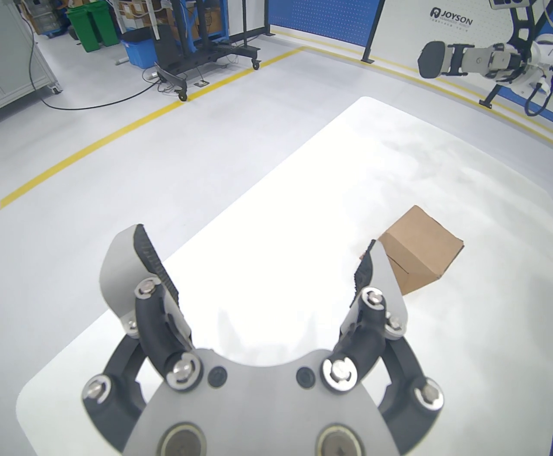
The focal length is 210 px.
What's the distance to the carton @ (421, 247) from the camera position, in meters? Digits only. 0.26
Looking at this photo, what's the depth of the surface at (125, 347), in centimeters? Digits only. 8
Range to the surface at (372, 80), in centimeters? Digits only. 217
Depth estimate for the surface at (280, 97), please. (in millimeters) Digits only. 1841
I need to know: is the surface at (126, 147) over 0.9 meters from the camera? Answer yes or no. yes
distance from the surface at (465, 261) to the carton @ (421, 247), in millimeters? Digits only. 180
